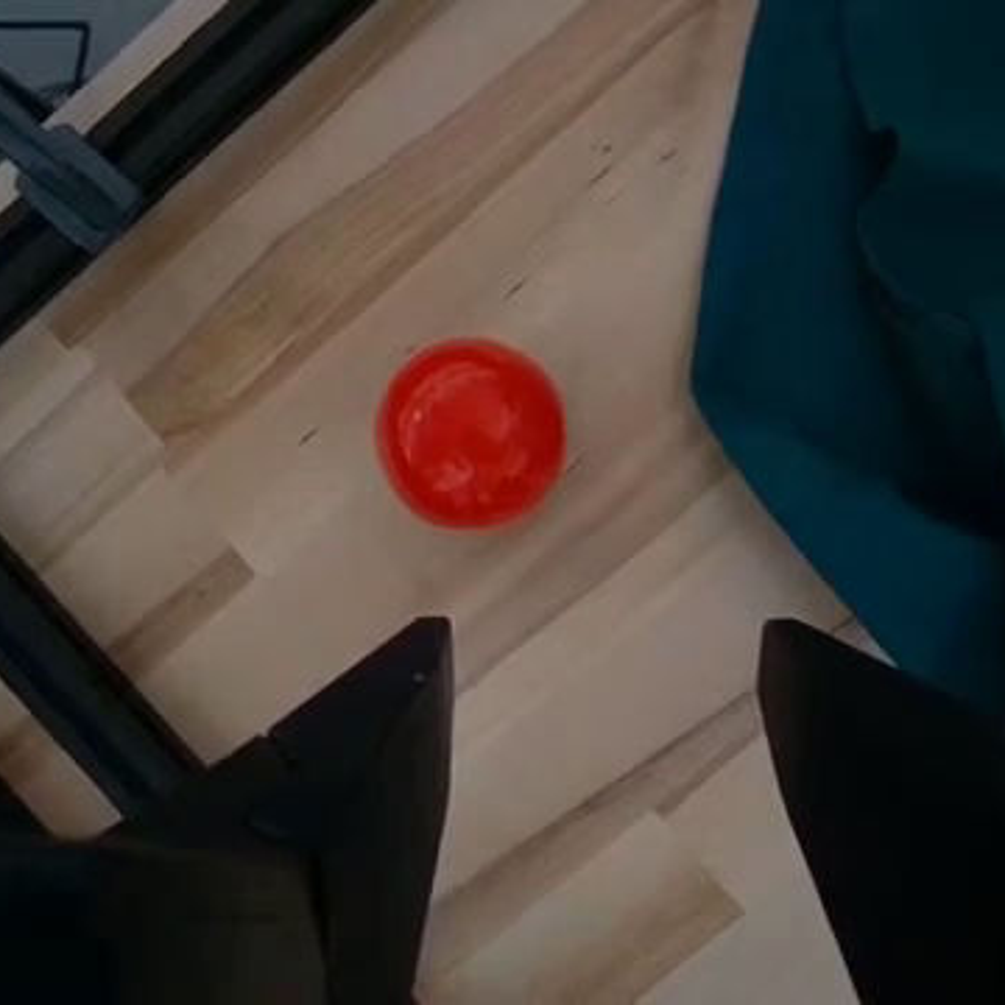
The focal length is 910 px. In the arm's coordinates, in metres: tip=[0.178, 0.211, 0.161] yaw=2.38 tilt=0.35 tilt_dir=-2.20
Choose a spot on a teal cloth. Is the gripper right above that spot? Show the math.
Teal cloth: pixel (970, 364)
Spot straight below the gripper: (590, 573)
Error right in the picture ≈ 0.108 m
Error up in the picture ≈ 0.061 m
Picture right, in the arm's axes = (cos(yaw), sin(yaw)) = (cos(2.38), sin(2.38)) = (-0.724, 0.690)
Picture up, in the arm's axes = (-sin(yaw), cos(yaw)) = (-0.690, -0.724)
Move = error right × picture right + error up × picture up = 0.108 × (-0.724, 0.690) + 0.061 × (-0.690, -0.724) = (-0.120, 0.030) m
Goal = tip + move = (0.178, 0.211) + (-0.120, 0.030) = (0.058, 0.241) m
Length of the move = √((-0.120)² + 0.030²) = 0.124 m
Lined up (within 0.02 m)? 0.124 ≥ 0.02, so no
